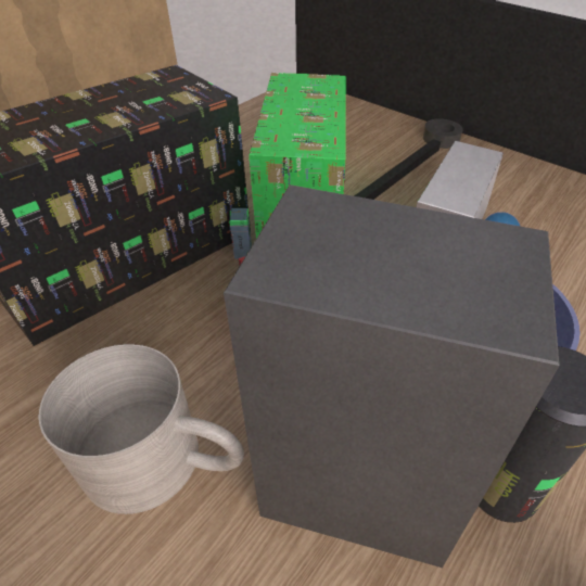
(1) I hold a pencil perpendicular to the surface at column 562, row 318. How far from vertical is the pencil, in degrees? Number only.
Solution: 84
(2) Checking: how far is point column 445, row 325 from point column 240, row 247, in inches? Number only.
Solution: 14.6
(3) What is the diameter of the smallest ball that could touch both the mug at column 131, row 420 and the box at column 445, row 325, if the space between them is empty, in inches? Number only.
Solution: 0.6
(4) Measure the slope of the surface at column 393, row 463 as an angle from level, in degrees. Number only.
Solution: 90
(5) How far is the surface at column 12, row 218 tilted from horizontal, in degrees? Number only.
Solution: 90
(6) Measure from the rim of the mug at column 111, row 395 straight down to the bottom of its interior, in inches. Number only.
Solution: 2.8
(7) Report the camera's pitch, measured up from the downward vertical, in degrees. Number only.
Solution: 46
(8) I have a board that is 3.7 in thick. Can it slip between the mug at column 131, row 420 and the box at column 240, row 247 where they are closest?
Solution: Yep.
